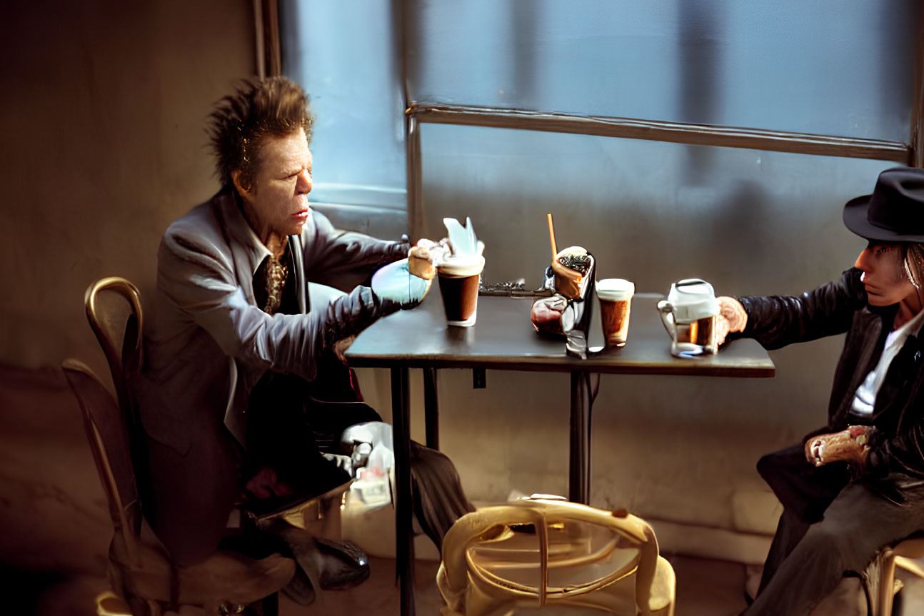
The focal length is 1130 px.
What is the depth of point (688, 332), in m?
2.66
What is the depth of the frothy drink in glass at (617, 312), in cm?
263.9
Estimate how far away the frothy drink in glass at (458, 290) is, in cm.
275.2
